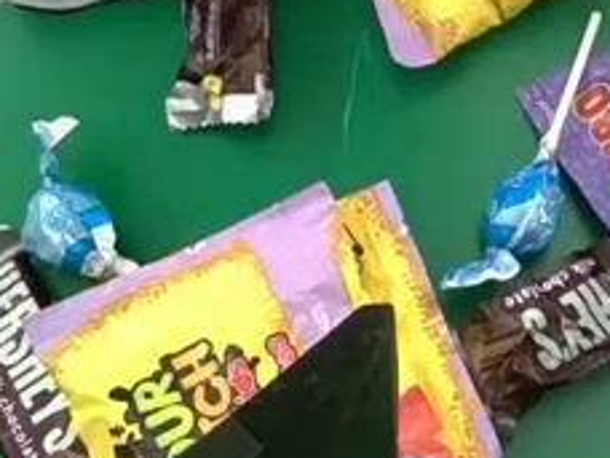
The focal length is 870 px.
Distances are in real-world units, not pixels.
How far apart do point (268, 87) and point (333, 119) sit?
20 mm

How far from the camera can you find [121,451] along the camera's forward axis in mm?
206

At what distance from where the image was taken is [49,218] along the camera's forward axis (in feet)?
0.751

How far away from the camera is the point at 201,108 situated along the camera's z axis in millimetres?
244

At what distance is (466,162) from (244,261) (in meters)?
0.067

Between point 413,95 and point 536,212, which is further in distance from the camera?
point 413,95

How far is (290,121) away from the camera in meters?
0.249

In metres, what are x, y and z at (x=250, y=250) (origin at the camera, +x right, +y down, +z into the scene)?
(-0.013, 0.005, 0.217)

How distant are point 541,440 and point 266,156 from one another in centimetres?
10.6

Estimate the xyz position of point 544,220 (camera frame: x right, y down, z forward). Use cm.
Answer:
(6.0, -0.2, 21.3)

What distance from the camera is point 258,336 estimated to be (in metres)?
0.209

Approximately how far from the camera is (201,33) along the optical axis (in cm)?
24.6

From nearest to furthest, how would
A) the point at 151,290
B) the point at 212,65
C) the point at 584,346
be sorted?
the point at 584,346 → the point at 151,290 → the point at 212,65

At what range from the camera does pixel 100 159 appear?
0.832 ft

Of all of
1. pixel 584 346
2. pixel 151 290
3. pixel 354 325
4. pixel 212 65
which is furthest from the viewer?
pixel 212 65

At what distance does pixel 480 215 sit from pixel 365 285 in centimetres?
4.0

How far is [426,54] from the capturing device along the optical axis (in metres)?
0.237

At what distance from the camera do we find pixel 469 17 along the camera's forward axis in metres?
0.232

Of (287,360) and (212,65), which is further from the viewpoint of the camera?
(212,65)

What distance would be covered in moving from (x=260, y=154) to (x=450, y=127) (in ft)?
0.175

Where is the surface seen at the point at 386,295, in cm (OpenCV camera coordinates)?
(2.0, 1.6, 21.3)

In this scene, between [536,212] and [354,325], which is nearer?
[354,325]

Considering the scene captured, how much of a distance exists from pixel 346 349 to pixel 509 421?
124mm
